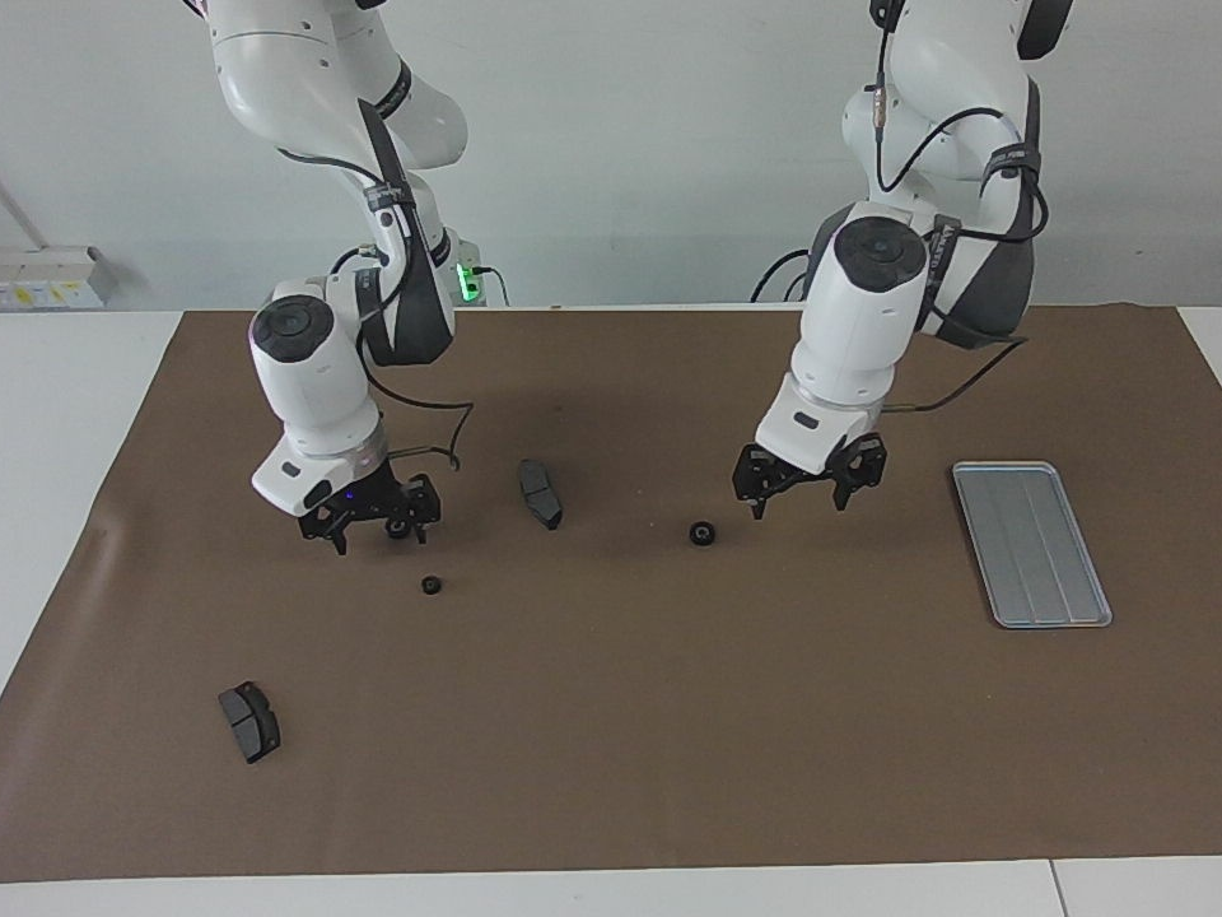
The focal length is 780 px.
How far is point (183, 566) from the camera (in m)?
0.964
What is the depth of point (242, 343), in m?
1.185
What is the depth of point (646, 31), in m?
1.511
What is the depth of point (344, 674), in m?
0.888
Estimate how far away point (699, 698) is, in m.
0.879
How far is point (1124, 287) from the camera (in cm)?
212.2
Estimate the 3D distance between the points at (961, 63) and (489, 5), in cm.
109.5
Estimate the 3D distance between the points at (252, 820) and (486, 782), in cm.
23.6
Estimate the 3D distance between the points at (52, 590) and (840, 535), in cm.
97.0
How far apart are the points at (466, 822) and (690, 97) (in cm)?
141.5
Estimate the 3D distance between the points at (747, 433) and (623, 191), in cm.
93.7
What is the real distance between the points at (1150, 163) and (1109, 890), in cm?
167.2
